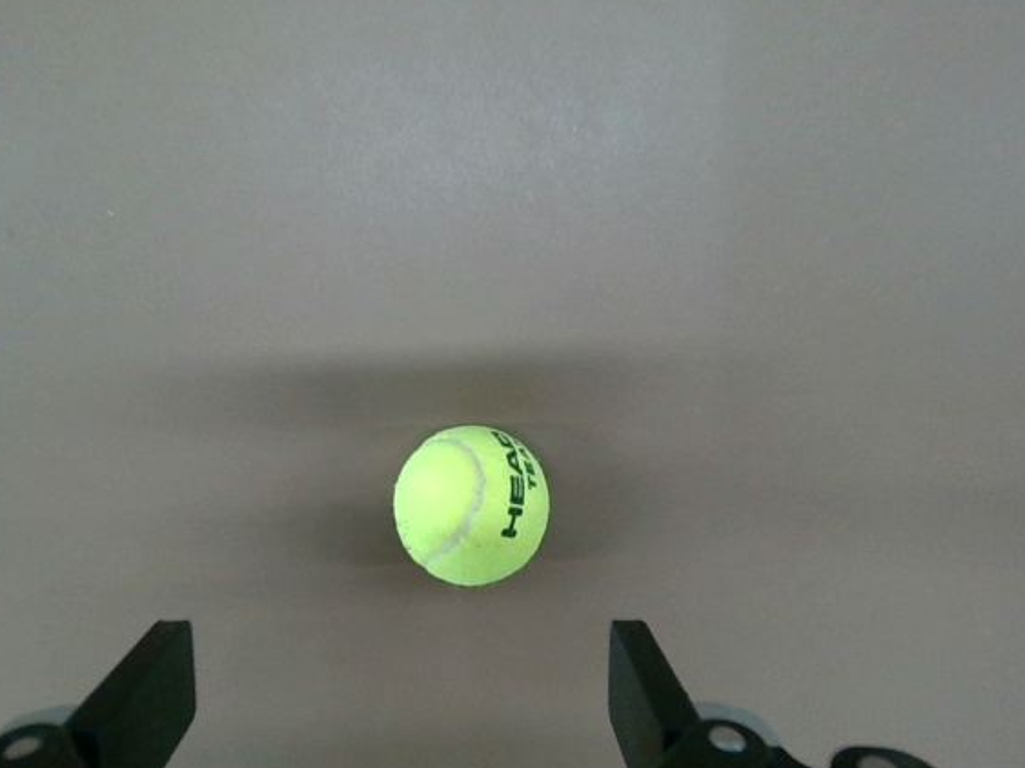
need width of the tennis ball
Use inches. 2.5 in or so.
